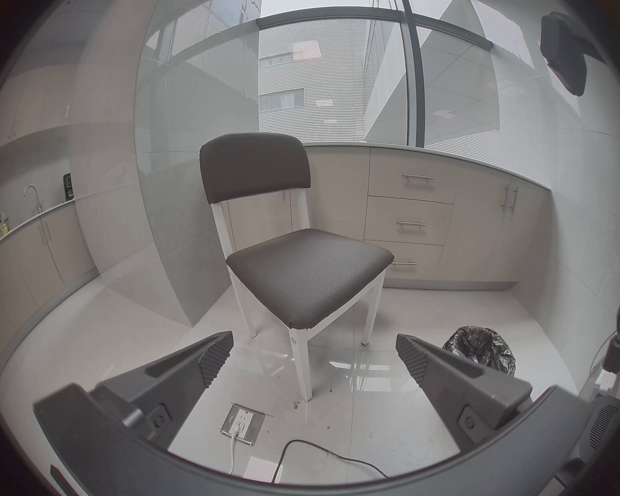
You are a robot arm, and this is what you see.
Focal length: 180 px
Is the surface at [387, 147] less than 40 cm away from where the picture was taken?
no

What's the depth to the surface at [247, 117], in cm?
104.0 cm

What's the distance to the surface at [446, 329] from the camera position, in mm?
691 mm

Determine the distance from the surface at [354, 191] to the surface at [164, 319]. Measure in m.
1.223 m

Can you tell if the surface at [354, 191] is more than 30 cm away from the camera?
yes

